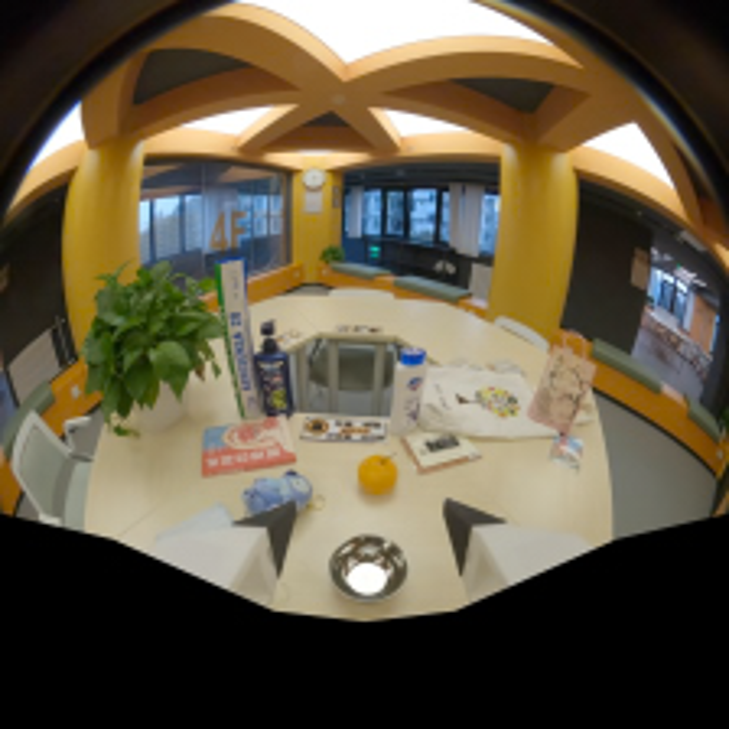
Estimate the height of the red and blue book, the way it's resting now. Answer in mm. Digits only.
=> 16
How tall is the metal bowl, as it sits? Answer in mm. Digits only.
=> 62
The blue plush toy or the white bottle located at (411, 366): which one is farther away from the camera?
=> white bottle
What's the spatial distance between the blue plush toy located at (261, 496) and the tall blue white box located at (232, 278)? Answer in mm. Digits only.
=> 417
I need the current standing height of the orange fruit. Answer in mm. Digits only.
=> 67
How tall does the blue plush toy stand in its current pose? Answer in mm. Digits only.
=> 79
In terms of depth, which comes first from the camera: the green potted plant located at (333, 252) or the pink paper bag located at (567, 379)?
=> pink paper bag
